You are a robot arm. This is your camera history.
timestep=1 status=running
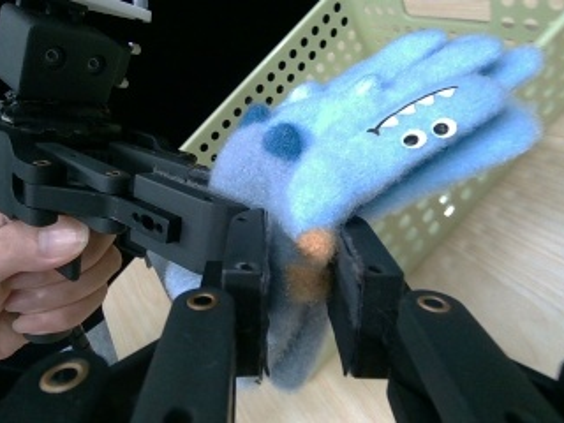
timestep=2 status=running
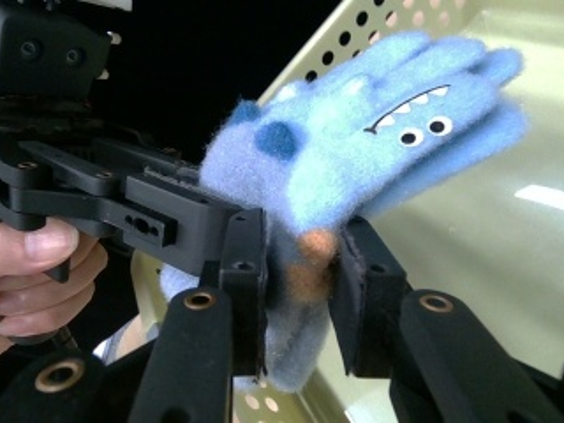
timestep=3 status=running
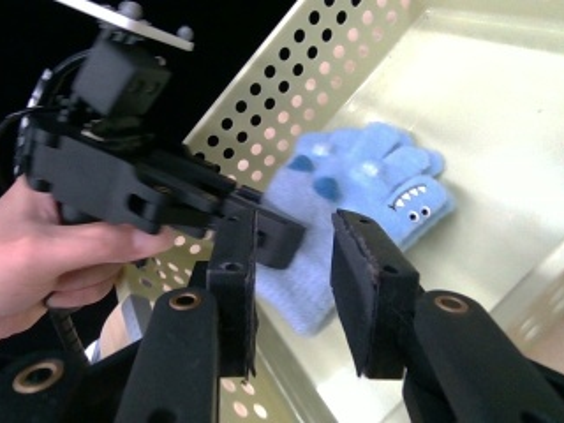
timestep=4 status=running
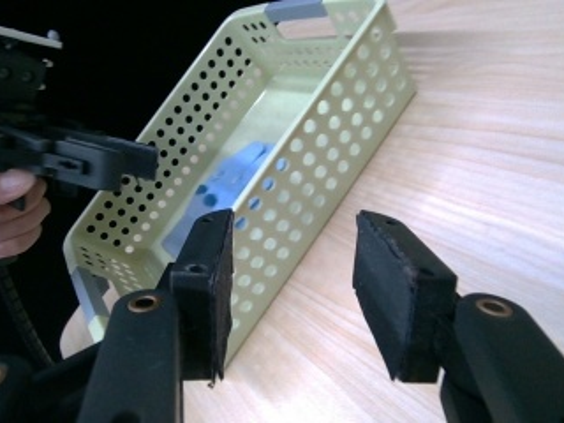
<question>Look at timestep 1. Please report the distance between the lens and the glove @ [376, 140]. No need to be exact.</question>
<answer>4 in</answer>
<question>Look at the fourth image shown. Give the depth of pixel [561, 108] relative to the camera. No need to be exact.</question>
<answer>9 in</answer>
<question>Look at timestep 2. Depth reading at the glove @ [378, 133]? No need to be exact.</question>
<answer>4 in</answer>
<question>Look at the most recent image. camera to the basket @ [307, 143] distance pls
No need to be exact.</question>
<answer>10 in</answer>
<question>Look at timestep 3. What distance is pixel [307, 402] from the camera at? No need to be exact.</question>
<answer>8 in</answer>
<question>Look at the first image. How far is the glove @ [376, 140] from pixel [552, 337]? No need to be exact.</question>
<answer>7 in</answer>
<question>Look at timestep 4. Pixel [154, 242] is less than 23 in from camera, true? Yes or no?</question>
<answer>yes</answer>
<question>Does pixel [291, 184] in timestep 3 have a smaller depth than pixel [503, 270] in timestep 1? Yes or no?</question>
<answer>yes</answer>
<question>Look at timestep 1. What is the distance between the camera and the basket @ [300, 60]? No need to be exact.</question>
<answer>14 in</answer>
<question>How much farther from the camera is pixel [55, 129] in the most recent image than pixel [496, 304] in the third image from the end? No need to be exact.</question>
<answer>3 in</answer>
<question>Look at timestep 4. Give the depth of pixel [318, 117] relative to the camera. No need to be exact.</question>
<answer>10 in</answer>
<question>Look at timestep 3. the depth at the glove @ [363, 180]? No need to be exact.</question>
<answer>8 in</answer>
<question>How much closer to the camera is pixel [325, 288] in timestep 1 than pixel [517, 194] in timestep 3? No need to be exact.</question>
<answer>4 in</answer>
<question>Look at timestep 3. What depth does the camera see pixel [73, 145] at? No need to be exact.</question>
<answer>6 in</answer>
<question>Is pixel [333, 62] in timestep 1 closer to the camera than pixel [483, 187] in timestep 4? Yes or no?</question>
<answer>no</answer>
